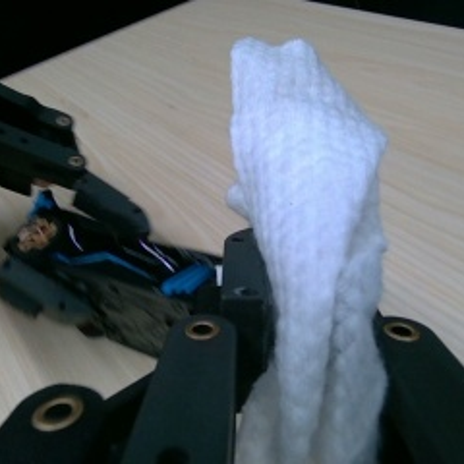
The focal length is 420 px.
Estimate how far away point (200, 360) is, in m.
0.06
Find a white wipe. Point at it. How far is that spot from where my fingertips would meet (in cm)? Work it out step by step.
Where the fingertips would meet: pixel (268, 264), depth ~ 11.2 cm
White wipe: pixel (310, 174), depth ~ 8.4 cm
Forward = object depth - fingertip depth = 8.4 - 11.2 = -2.8 cm
Right of the fingertips ~ 0.6 cm
Down from the fingertips ~ -2.0 cm
Straight-line distance = sqrt(forward**2 + right**2 + down**2) = sqrt((-2.8)**2 + 0.6**2 + (-2.0)**2) = 3.5 cm
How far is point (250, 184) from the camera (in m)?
0.09
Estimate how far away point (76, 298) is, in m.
0.17
